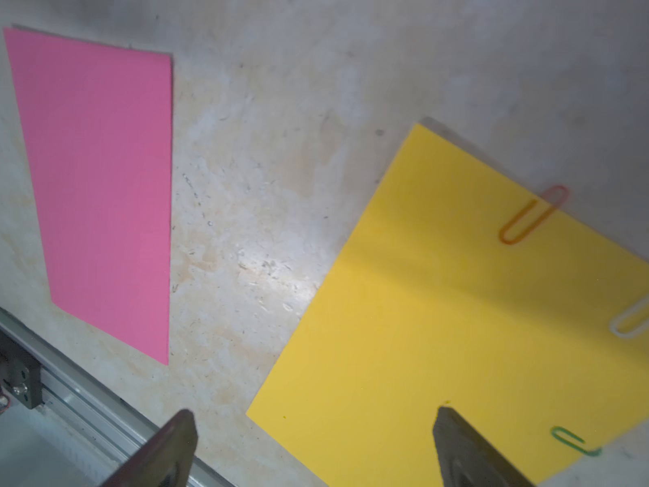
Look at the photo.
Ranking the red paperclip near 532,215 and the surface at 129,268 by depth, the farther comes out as the surface at 129,268.
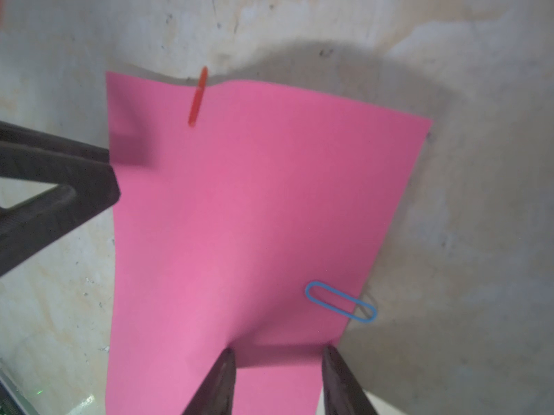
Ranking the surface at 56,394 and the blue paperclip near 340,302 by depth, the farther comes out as the surface at 56,394.
